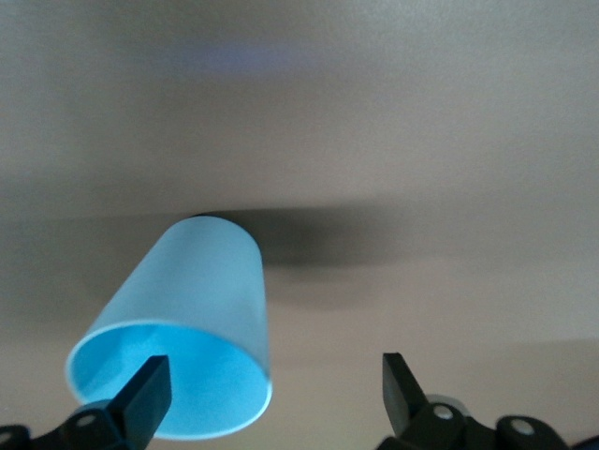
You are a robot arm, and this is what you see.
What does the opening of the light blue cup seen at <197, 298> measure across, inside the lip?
2.8 inches

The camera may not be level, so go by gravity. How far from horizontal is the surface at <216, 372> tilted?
79°

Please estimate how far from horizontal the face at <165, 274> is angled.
84°

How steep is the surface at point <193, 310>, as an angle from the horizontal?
84°

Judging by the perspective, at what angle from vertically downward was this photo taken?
33°

